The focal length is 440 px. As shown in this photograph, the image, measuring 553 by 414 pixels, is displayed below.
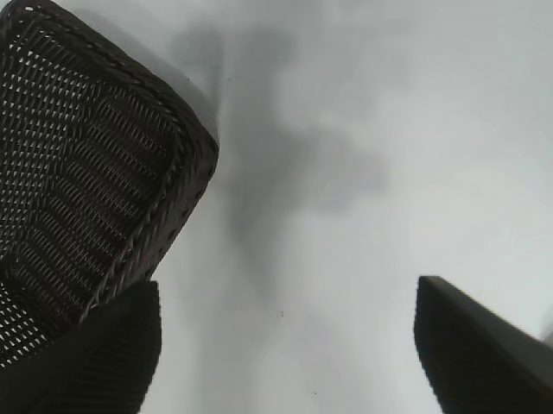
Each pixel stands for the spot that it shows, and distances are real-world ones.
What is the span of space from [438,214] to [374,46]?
0.435ft

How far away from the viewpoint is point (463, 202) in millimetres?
303

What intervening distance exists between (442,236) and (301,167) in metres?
0.11

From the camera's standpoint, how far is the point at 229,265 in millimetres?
355

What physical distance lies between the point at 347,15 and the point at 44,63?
25.2cm

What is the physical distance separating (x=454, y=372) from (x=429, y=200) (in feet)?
0.74

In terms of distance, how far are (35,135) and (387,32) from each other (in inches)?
12.09

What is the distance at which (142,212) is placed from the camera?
0.38 m

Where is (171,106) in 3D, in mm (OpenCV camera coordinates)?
(-78, -66, 323)

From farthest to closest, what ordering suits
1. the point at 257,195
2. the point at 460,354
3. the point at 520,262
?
the point at 257,195
the point at 520,262
the point at 460,354

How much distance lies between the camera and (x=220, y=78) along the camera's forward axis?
1.215 feet

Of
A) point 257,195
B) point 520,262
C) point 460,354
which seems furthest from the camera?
point 257,195

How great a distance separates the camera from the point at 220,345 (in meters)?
0.35

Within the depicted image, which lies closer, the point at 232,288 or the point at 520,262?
the point at 520,262

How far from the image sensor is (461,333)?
9.5 cm

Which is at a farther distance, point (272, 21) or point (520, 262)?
point (272, 21)

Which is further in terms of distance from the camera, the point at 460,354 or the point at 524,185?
the point at 524,185

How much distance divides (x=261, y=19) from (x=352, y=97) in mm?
103

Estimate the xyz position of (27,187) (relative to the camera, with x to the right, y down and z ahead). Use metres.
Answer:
(-0.227, -0.009, 0.402)

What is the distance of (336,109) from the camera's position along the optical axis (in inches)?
13.25

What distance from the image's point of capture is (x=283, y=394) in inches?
13.15

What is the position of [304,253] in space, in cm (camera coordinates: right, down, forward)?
(1.9, 4.3, 33.6)

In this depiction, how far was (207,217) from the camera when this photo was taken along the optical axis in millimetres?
364
